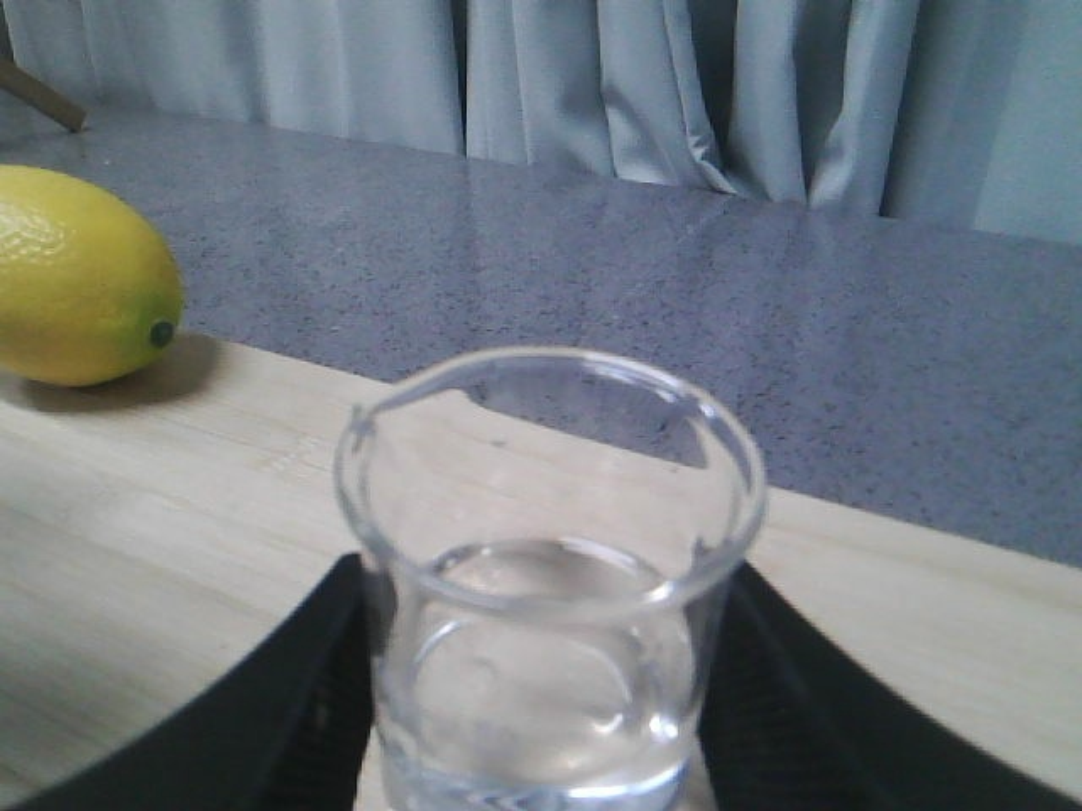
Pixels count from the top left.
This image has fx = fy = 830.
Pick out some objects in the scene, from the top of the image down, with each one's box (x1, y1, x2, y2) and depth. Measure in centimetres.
1. blue-gray curtain: [3, 0, 1082, 242]; 46.9 cm
2. brown wooden stick: [0, 57, 86, 132]; 59.5 cm
3. yellow lemon: [0, 166, 183, 385]; 23.7 cm

